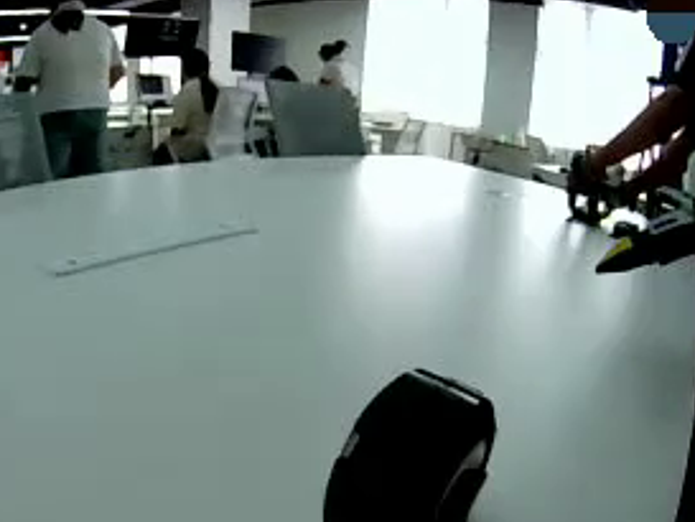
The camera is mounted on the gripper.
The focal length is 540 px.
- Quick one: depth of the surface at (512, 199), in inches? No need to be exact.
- 48 inches
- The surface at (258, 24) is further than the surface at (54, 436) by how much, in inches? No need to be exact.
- 280 inches
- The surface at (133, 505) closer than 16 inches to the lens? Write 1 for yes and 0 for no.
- 1
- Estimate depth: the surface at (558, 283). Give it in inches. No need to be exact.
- 25 inches
